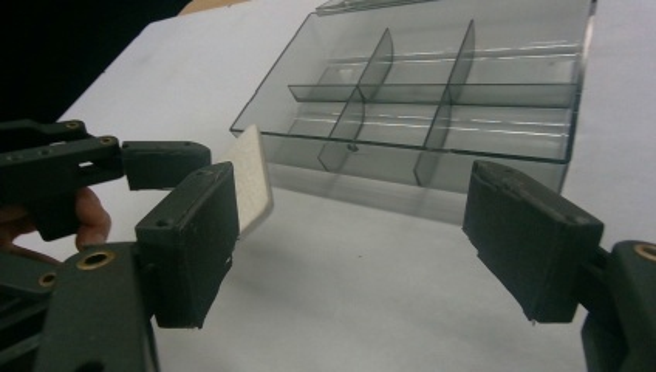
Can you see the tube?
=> No
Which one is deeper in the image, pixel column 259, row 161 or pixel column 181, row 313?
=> Pixel column 259, row 161
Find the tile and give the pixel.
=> column 251, row 182
